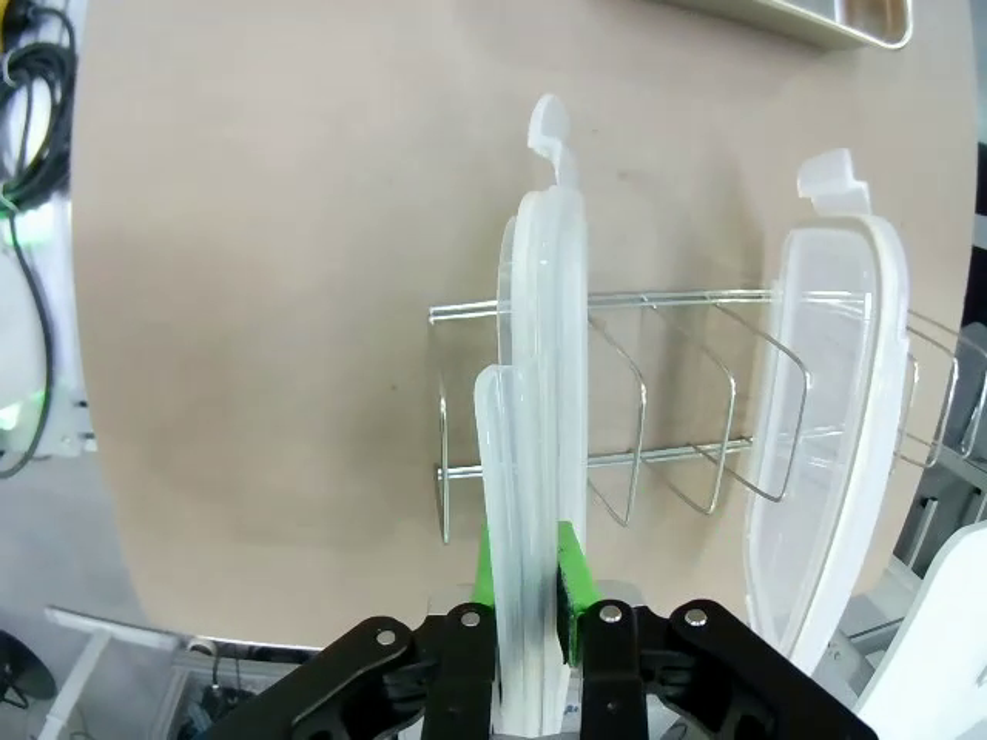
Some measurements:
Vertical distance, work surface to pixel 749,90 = 0.0 cm
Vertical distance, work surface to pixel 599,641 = 20.3 cm
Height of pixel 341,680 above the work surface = 20.7 cm
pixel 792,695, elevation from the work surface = 22.6 cm
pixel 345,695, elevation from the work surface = 20.9 cm
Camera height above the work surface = 27.2 cm
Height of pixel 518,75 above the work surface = 0.0 cm
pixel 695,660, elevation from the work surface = 20.8 cm
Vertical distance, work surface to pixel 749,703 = 22.2 cm
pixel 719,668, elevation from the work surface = 21.3 cm
